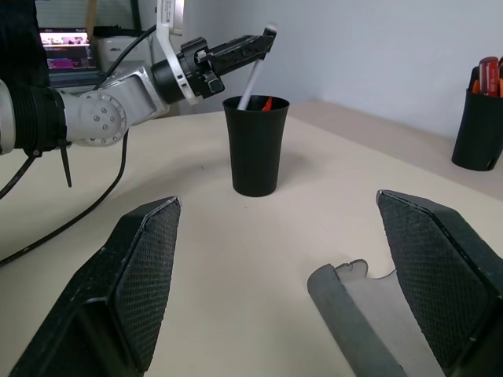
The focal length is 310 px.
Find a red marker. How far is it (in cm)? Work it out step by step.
Location: (488, 68)
Edge pixels: (489, 57), (489, 95)
Size in the image = 95 − 57 = 38 px
Real size ≈ 5.5 cm
Depth = focal length × real size ÷ size in the image = 310 × 5.5 ÷ 38 = 44.9 cm
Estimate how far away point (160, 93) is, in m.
0.351
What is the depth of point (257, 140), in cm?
36.4
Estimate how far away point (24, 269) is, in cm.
28.4
